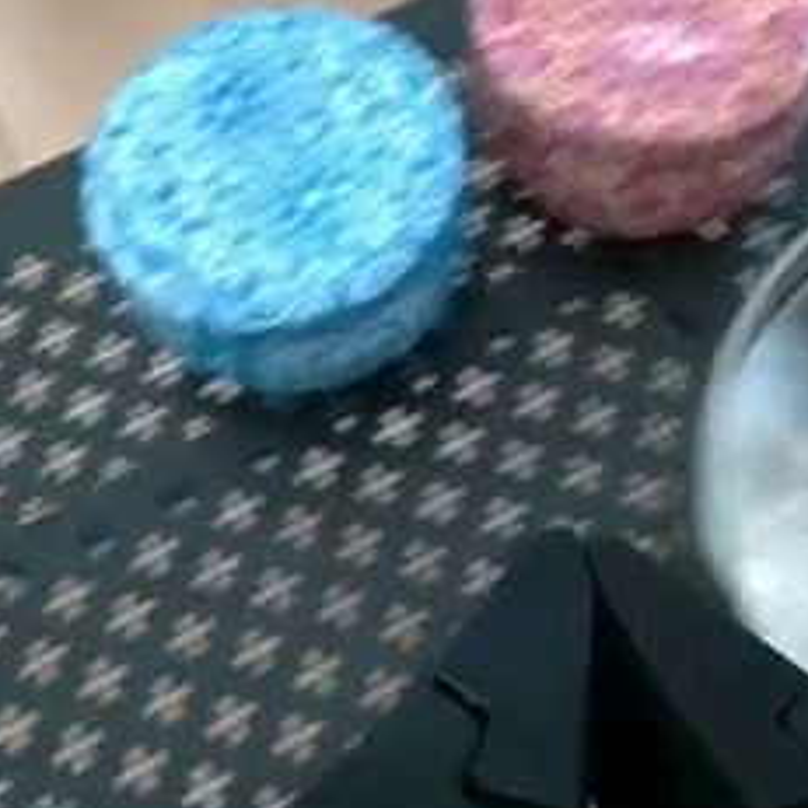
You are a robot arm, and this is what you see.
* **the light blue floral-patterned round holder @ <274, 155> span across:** 60 mm
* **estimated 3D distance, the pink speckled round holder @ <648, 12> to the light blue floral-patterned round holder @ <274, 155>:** 68 mm
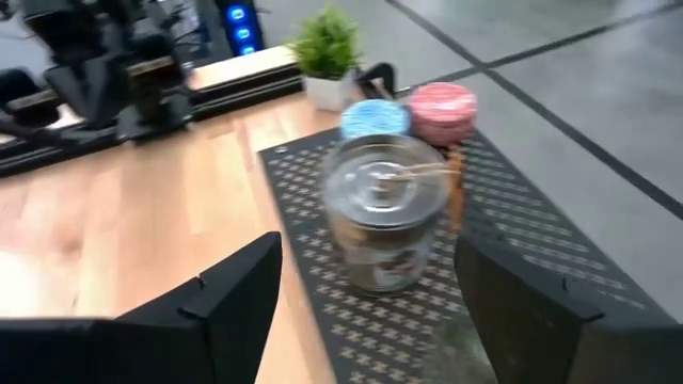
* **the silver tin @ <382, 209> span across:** 61 mm
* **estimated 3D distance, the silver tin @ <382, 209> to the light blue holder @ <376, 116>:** 147 mm
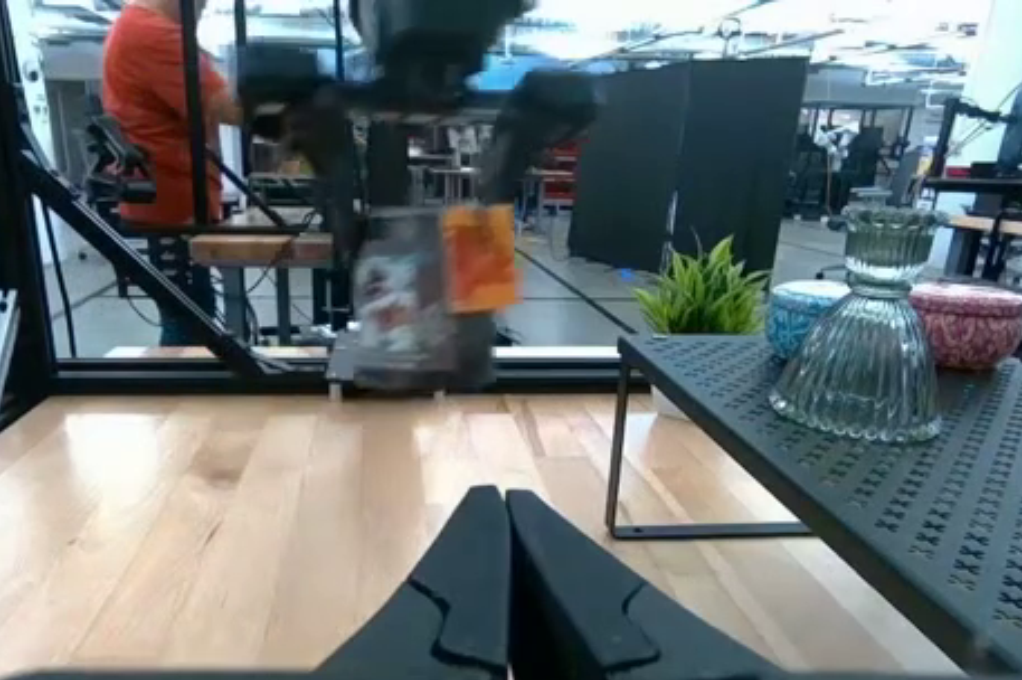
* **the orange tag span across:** 33 mm
